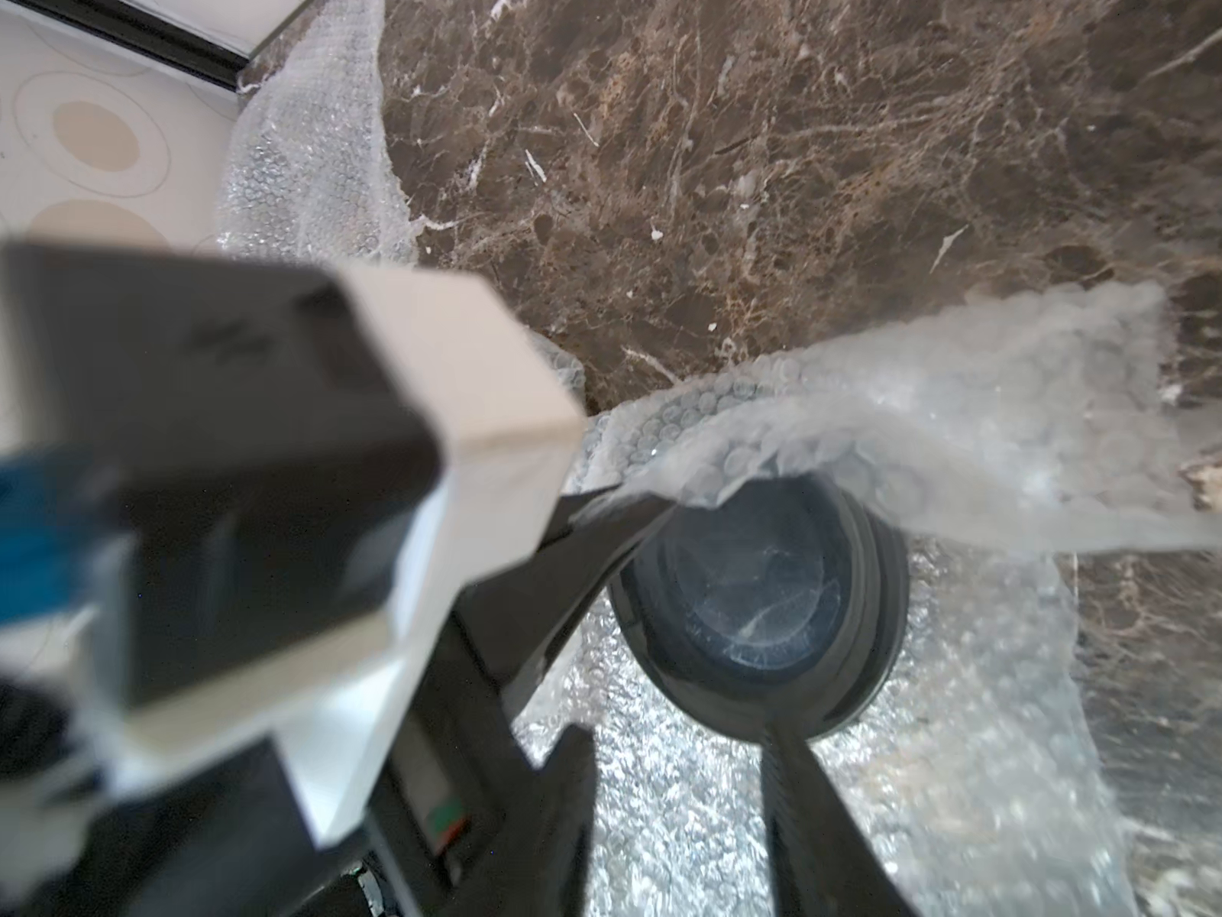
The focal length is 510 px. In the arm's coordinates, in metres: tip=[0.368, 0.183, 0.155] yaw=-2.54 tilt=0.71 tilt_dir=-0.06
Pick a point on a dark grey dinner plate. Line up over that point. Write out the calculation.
Dark grey dinner plate: pixel (764, 604)
Where the gripper would land: (864, 580)
Gap right in the image: about -0.047 m
Gap up in the image: about -0.021 m
Image right, in the arm's axes = (cos(yaw), sin(yaw)) = (cos(-2.54), sin(-2.54)) = (-0.824, -0.566)
Image up, in the arm's axes = (-sin(yaw), cos(yaw)) = (0.566, -0.824)
Move = gap right * image right + gap up * image up = -0.047 * (-0.824, -0.566) + (-0.021) * (0.566, -0.824) = (0.027, 0.044) m
New position = tip + move = (0.368, 0.183) + (0.027, 0.044) = (0.395, 0.227) m
Length of the move = sqrt(0.027^2 + 0.044^2) = 0.052 m
Already lined up (within 0.02 m)? 0.052 >= 0.02, so no
